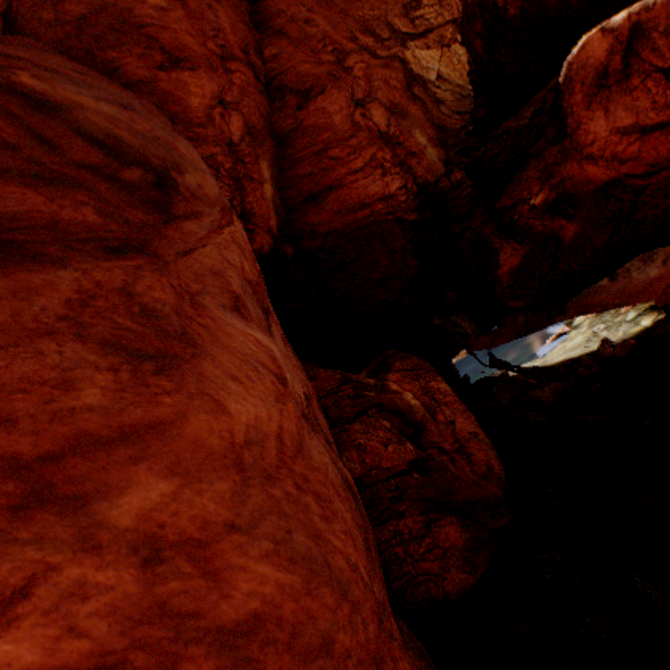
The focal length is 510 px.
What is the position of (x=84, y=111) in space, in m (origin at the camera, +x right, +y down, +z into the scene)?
(-4.97, -4.48, 10.39)

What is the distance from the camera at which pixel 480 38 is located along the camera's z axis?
16832 millimetres

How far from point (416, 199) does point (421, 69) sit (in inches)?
223

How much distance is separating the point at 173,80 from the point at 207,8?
115 inches

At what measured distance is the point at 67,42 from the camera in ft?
49.0

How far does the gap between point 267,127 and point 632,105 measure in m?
11.2

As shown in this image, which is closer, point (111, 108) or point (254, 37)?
point (111, 108)

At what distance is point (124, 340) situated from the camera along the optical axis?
7683mm

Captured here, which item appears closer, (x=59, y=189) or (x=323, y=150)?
(x=59, y=189)

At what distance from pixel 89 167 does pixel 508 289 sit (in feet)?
38.4

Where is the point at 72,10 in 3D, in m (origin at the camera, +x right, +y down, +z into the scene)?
(-7.55, -9.41, 14.99)

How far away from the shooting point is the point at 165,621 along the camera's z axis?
6021 mm

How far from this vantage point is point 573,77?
1105 cm

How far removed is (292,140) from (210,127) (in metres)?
3.06

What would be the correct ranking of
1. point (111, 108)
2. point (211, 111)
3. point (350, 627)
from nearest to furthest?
point (350, 627), point (111, 108), point (211, 111)

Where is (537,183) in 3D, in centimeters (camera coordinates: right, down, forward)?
(532, -397, 1292)

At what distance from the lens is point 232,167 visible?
16.2m

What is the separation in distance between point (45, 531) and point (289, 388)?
4393mm

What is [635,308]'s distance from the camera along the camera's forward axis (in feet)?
138

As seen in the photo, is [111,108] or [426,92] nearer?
[111,108]

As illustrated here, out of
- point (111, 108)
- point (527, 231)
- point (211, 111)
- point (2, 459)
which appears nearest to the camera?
point (2, 459)

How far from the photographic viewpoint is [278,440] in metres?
8.46

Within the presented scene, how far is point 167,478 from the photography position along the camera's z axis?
6.97 m
